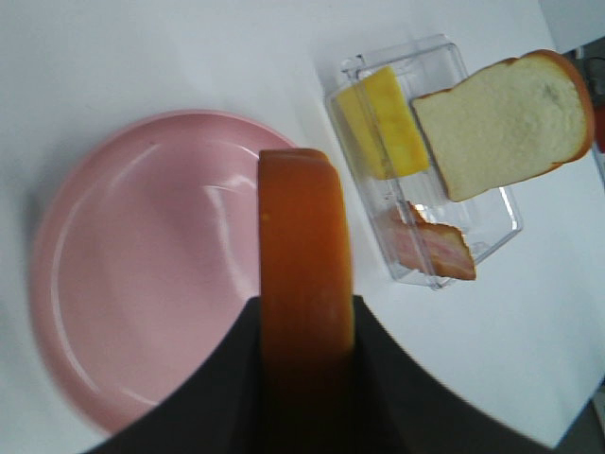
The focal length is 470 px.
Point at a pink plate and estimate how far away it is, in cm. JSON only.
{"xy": [146, 260], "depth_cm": 29.0}
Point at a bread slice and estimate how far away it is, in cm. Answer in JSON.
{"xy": [517, 120], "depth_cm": 38.6}
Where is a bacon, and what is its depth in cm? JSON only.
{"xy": [452, 260], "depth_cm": 33.7}
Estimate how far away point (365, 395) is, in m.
0.09
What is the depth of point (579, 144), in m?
0.36
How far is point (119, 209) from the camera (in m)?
0.28
